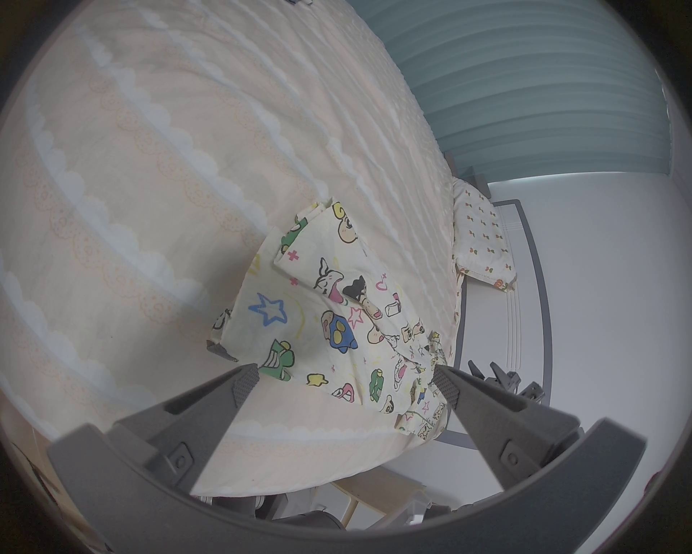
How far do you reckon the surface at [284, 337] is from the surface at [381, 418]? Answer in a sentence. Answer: It comes to 26.0 cm.
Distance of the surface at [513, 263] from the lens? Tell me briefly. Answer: About 76.1 cm.
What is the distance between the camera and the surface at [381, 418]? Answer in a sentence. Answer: The surface at [381, 418] sits about 26.3 cm away.
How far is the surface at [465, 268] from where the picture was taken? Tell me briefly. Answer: About 77.2 cm from the camera.
